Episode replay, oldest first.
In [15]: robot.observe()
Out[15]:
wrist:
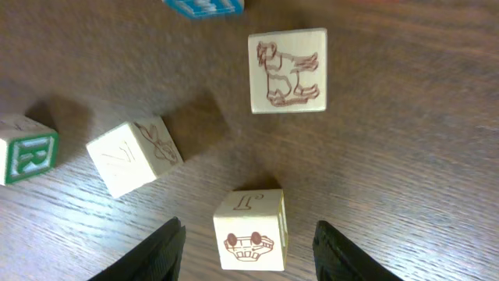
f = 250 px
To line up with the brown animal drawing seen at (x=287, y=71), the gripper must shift right.
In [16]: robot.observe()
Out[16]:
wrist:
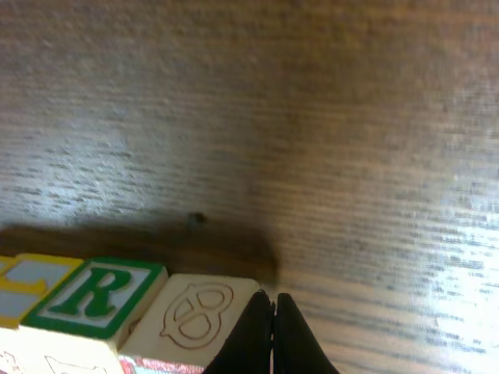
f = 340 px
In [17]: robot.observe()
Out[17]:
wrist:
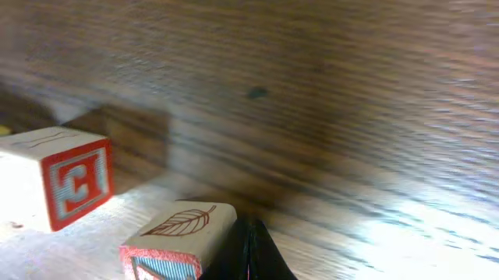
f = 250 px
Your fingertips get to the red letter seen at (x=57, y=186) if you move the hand 3 inches left, 1 inch up and 0 inches forward.
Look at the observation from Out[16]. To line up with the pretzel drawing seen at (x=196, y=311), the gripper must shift left.
